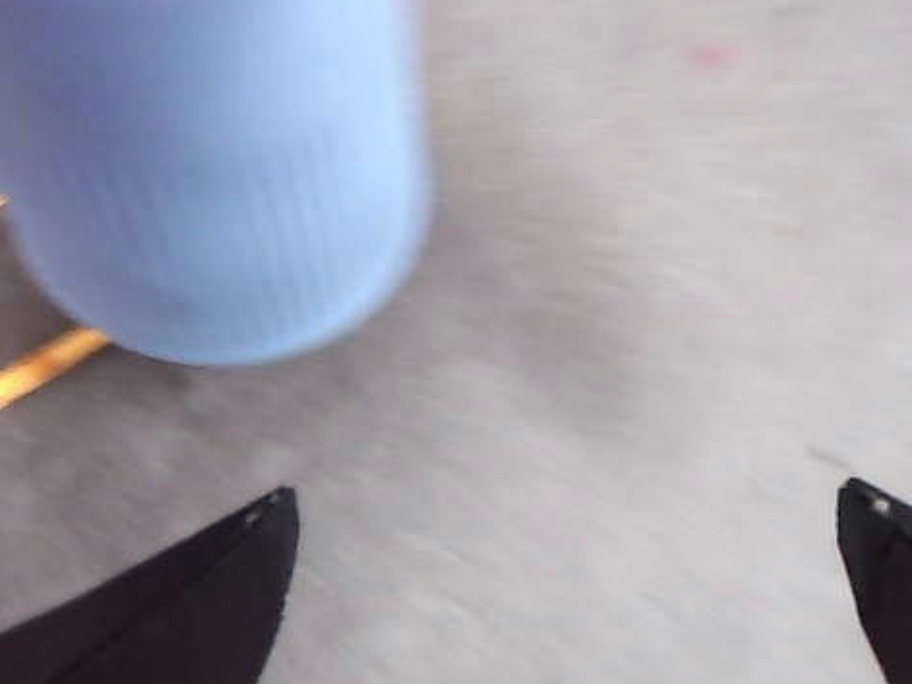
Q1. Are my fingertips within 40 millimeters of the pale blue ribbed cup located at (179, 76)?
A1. No

